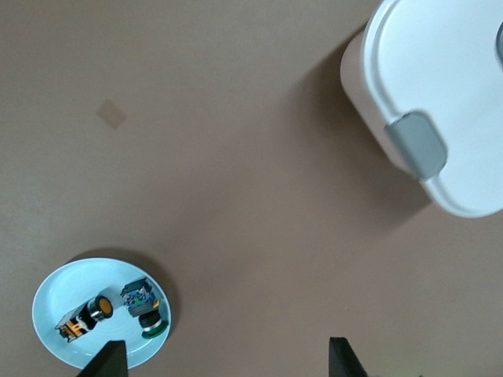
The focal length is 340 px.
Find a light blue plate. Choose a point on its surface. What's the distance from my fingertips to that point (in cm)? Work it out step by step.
Where the fingertips would meet: pixel (230, 345), depth ≈ 16.4 cm
Light blue plate: pixel (81, 280), depth ≈ 47.3 cm
Ahead = object depth - fingertip depth = 47.3 - 16.4 = 30.9 cm
Right of the fingertips ≈ -22.6 cm
Down from the fingertips ≈ 2.8 cm
Straight-line distance = sqrt(ahead^2 + right^2 + down^2) = sqrt(30.9^2 + (-22.6)^2 + 2.8^2) = 38.4 cm
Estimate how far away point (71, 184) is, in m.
0.434
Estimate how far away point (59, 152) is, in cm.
42.1
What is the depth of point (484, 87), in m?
0.298
